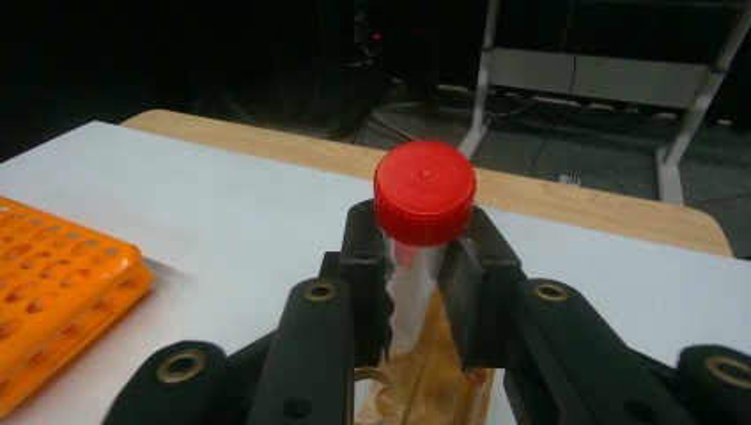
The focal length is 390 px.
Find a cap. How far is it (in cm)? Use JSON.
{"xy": [424, 181], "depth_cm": 6.5}
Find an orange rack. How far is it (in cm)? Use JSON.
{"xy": [73, 273], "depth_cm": 26.8}
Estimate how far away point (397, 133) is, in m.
1.803
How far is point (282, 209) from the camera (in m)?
0.389
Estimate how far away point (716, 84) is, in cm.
122.8
